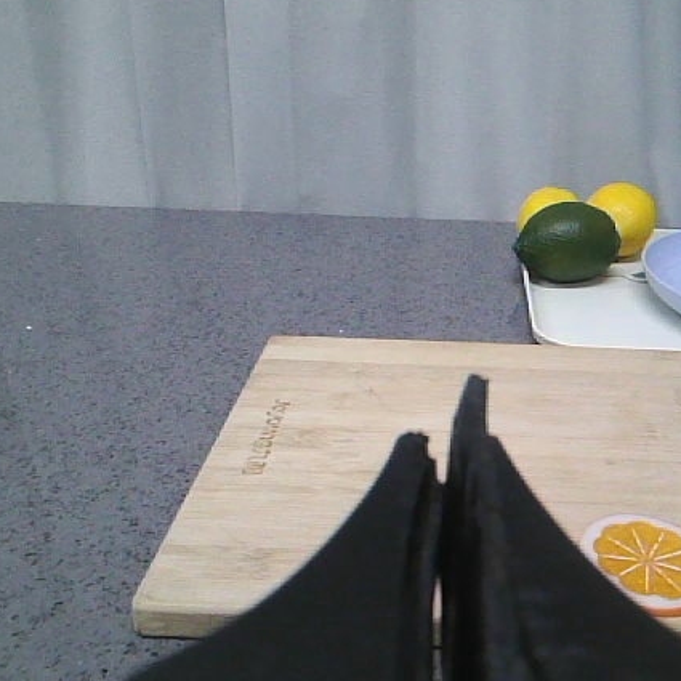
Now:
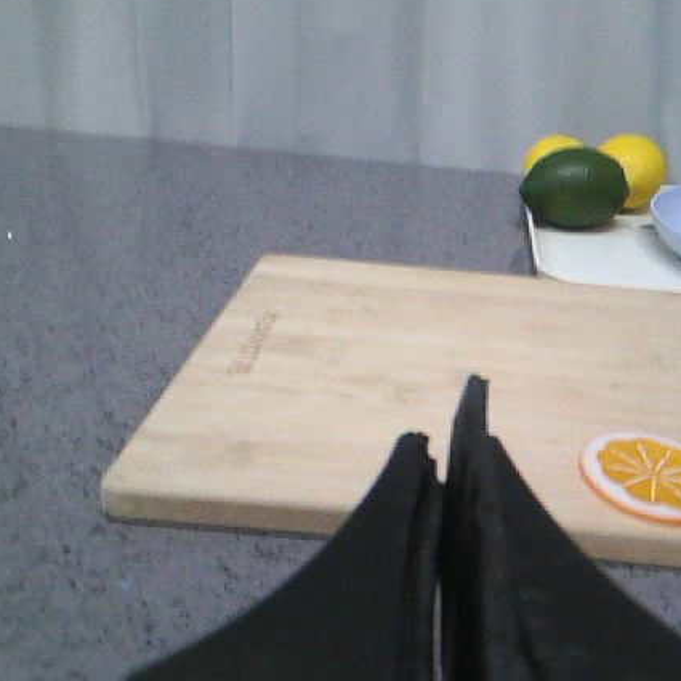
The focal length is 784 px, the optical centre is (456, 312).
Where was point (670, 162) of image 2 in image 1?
[660, 202]
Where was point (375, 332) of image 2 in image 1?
[380, 418]
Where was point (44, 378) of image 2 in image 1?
[71, 486]
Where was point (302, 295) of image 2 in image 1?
[309, 381]
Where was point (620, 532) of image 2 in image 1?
hidden
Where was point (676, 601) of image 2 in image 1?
out of view
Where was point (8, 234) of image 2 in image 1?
[28, 326]
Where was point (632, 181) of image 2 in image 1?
[622, 232]
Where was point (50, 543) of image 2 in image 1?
[89, 666]
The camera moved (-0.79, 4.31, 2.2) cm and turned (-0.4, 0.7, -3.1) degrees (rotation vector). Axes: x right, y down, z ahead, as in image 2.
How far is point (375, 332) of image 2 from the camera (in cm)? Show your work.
Same point in image 1: (380, 418)
Lens distortion: small
Corrected for the turn = (380, 418) rotated by (0.4, -0.7, 3.1) degrees = (365, 408)
Shift in y = 408 − 332 = 76 px
Pixels from centre = 408 − 312 = 96 px
Depth = (focal length × move down − pixels from centre × move ahead) / shift = (784 × 4.31 − 96 × 2.2) / 76 = (3379.04 − 211.2) / 76 = 3167.84 / 76 = 41.7 cm
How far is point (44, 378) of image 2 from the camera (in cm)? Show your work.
Same point in image 1: (71, 486)
Lens distortion: small
Corrected for the turn = (71, 486) rotated by (0.4, -0.7, 3.1) degrees = (51, 460)
Shift in y = 460 − 378 = 82 px
Pixels from centre = 460 − 312 = 148 px
Depth = (focal length × move down − pixels from centre × move ahead) / shift = (784 × 4.31 − 148 × 2.2) / 82 = (3379.04 − 325.6) / 82 = 3053.44 / 82 = 37.2 cm
